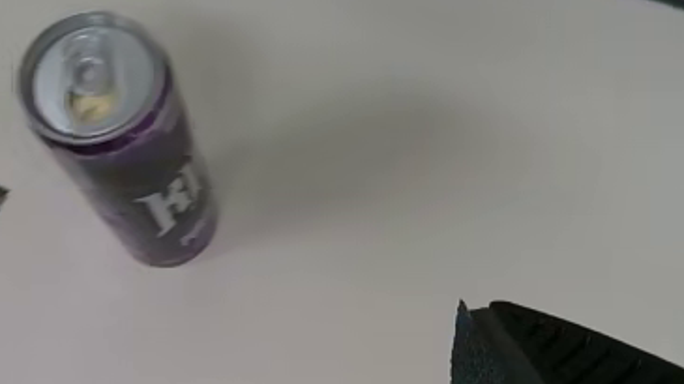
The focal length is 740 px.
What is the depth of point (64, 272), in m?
0.41
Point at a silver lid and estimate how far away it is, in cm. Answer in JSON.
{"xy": [92, 68], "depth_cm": 26.8}
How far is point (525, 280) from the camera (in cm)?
38.9
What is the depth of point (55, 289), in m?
0.40
